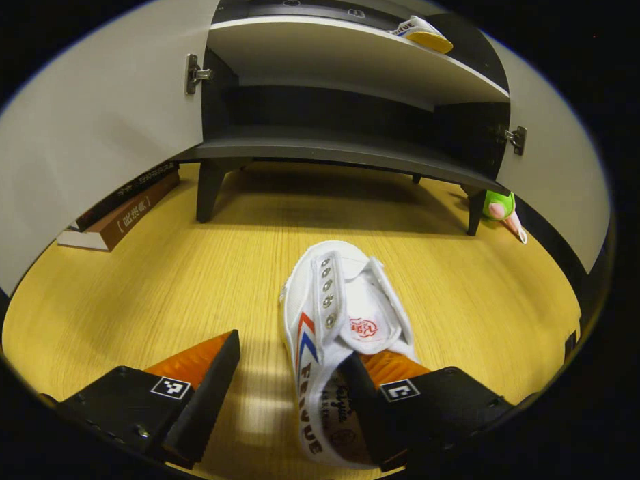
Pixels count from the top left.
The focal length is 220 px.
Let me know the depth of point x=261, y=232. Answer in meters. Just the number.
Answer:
0.298
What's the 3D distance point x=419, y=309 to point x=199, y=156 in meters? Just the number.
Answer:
0.338
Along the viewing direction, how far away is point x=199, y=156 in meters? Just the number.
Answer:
0.229
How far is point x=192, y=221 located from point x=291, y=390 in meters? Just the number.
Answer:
0.306
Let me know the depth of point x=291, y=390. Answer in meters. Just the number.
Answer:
0.136
